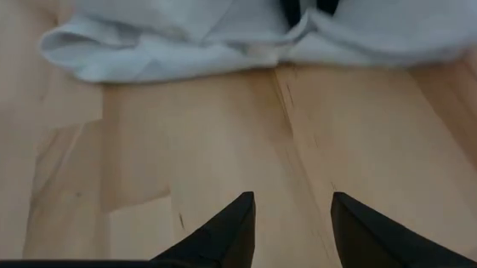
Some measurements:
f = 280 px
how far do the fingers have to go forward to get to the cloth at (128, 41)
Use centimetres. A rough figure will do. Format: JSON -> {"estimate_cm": 17}
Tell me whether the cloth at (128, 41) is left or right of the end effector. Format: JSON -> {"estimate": "left"}
